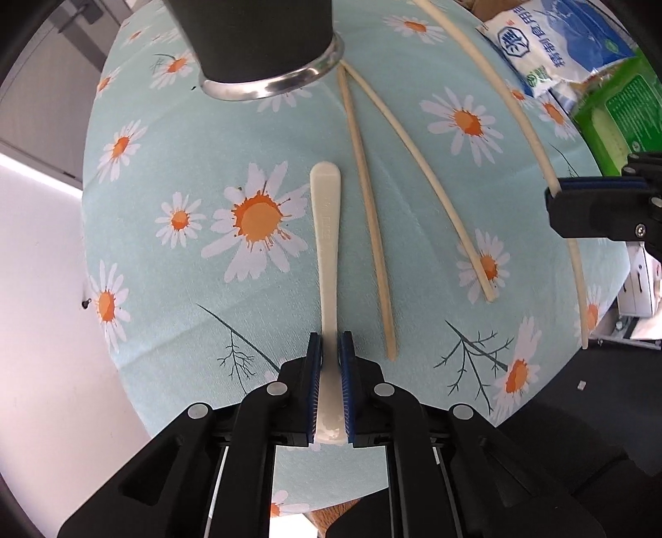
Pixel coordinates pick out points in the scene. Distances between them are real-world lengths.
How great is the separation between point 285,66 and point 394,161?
9.8cm

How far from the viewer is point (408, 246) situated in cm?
13.1

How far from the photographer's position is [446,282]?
5.08 inches

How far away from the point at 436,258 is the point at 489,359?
0.07 metres

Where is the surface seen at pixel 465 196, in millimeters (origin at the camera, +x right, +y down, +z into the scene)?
(79, -48, 132)

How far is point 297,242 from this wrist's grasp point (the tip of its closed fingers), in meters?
0.06

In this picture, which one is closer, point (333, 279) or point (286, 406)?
point (286, 406)

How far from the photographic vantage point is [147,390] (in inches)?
4.99

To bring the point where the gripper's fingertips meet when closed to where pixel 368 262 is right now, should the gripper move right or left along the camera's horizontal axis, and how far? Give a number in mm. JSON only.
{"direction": "right", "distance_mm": 19}

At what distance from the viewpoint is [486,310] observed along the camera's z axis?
0.13 meters

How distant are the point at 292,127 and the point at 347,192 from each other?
5.6cm

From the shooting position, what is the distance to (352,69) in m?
0.14

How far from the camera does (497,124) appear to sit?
0.14 m

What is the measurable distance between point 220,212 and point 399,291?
108 millimetres

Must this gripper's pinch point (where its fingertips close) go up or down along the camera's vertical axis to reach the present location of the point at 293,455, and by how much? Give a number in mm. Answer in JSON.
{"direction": "down", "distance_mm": 71}

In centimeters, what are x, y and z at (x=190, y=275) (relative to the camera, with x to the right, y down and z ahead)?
(-8.2, -0.1, 13.1)

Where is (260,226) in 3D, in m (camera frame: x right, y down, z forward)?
(-0.039, -0.027, 0.132)

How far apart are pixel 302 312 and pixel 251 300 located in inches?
1.10

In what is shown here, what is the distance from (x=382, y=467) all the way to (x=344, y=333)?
0.09 metres

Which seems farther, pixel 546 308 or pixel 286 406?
pixel 546 308

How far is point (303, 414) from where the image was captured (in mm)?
73

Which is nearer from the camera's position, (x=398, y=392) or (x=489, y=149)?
(x=398, y=392)

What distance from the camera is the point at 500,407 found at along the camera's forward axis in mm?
123

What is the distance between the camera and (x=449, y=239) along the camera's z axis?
13.1 cm

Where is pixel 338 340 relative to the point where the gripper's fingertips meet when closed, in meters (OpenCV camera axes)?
(0.003, -0.003, -0.004)
